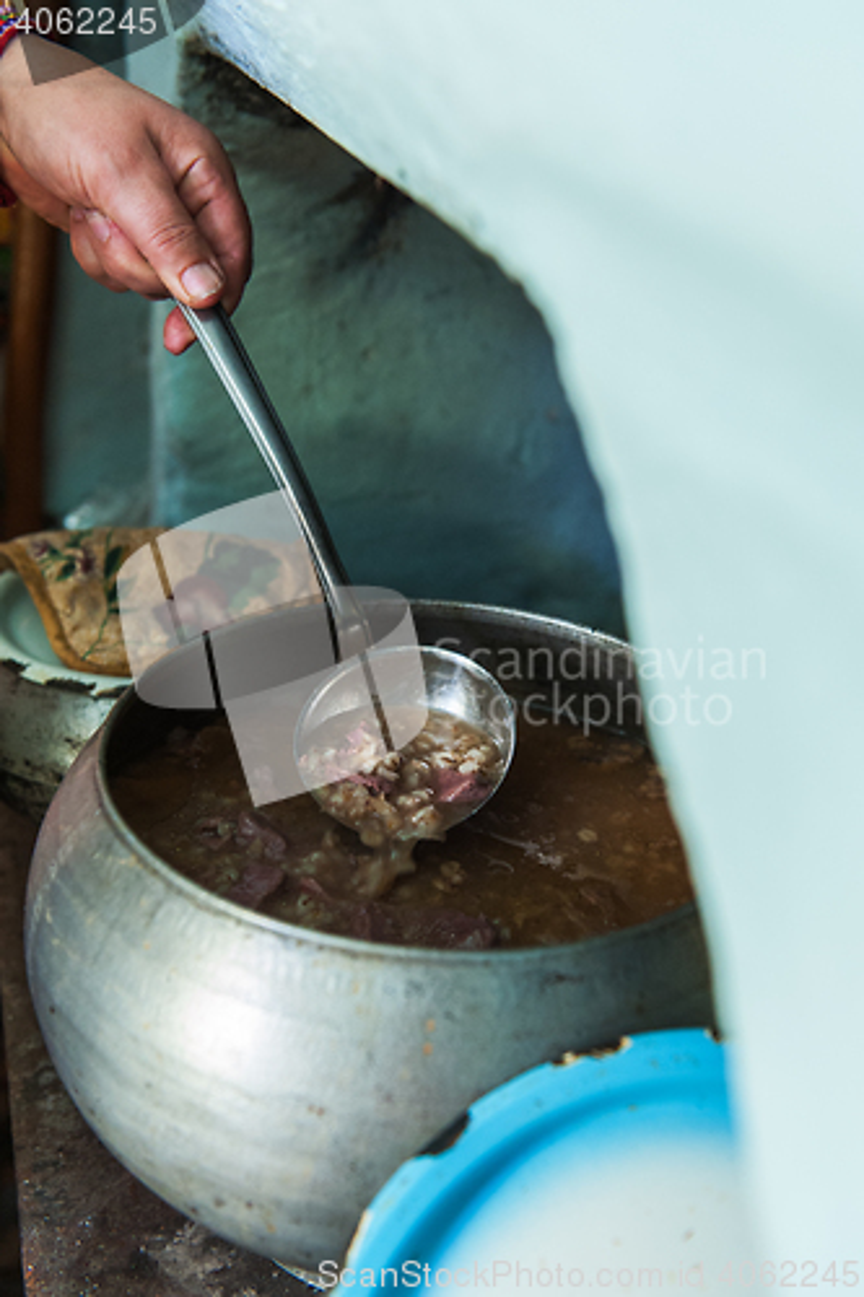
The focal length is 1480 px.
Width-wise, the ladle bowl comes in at 9cm.
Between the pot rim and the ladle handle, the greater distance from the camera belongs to the ladle handle.
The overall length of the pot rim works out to 22cm.
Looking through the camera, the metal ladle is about 76cm away.
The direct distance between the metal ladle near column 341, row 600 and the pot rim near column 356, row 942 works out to 26cm.
